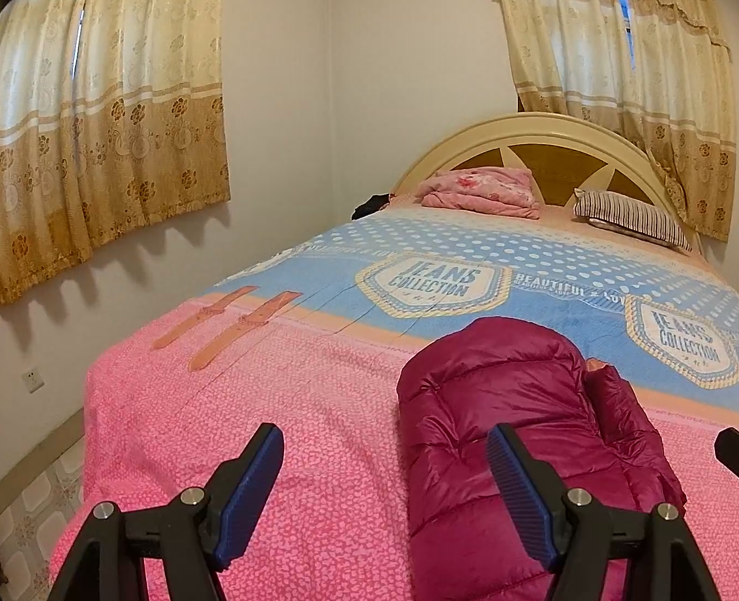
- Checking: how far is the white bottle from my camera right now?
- I can't answer that: there isn't a white bottle in the photo.
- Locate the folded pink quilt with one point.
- (480, 190)
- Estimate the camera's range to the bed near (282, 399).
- Its depth is about 39.5 cm.
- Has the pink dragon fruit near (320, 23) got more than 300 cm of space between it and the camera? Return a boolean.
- This photo doesn't show any pink dragon fruit.
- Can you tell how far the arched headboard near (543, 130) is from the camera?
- It's roughly 149.5 cm from the lens.
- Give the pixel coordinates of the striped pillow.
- (631, 218)
